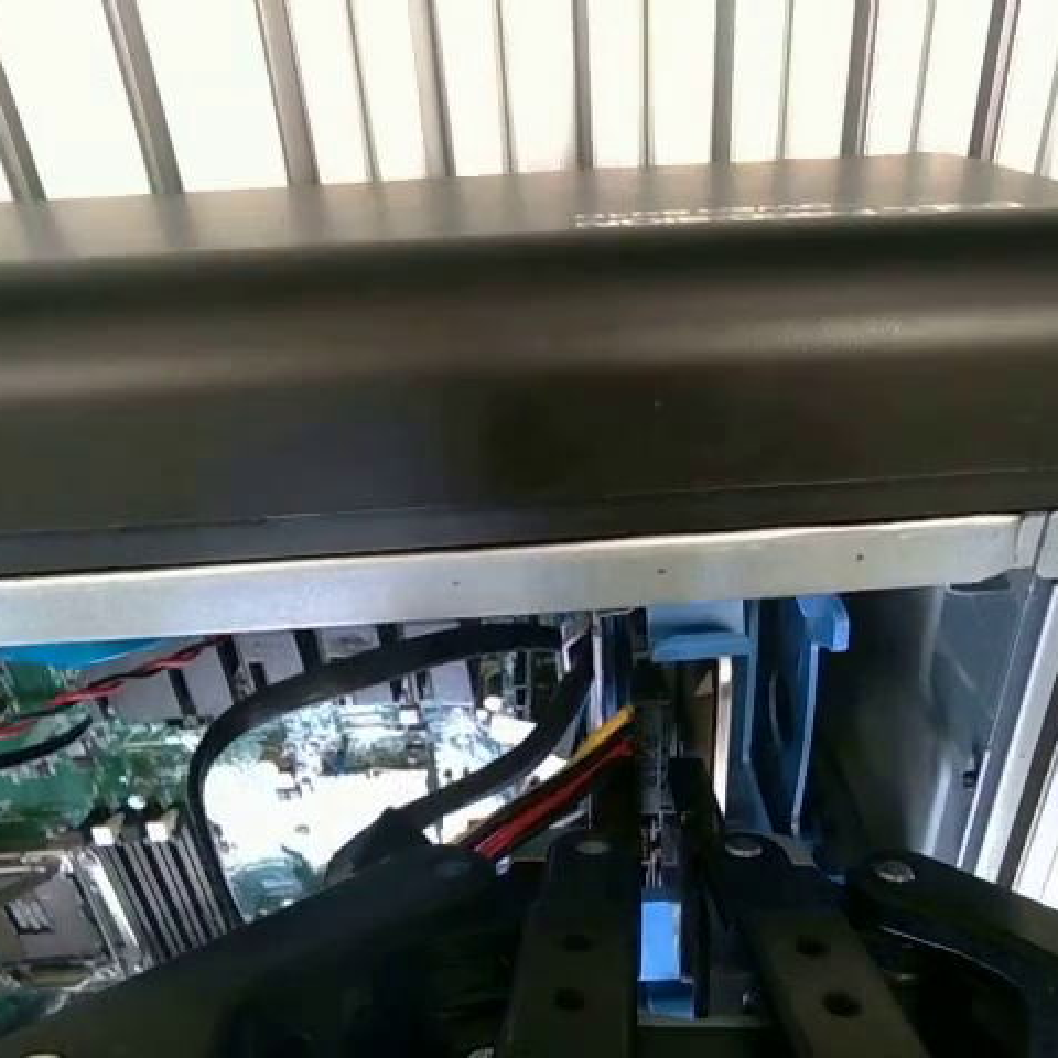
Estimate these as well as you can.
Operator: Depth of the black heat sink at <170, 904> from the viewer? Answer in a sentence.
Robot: The estimated depth of the black heat sink at <170, 904> from the camera is 0.368 m.
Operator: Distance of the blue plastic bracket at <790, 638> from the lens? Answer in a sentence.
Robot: The distance from the camera to the blue plastic bracket at <790, 638> comes out to 0.191 m.
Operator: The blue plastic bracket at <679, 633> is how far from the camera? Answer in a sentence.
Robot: The camera is separated from the blue plastic bracket at <679, 633> by 0.143 m.
